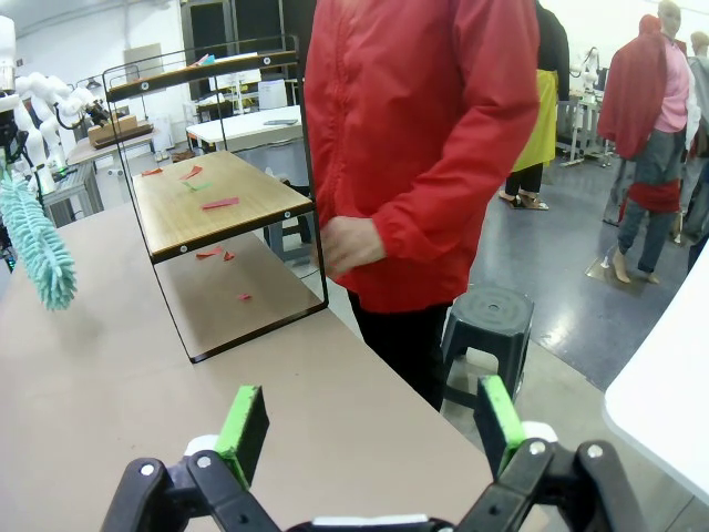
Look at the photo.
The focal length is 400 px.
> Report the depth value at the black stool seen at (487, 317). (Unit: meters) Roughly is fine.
Roughly 1.23 m.
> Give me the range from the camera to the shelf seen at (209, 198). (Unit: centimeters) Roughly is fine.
Somewhere near 52 cm.
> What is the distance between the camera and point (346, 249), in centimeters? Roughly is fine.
51 cm.
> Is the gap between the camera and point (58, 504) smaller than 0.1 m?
No
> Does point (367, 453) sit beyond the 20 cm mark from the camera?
Yes
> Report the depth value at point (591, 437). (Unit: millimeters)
Depth: 1224 mm.
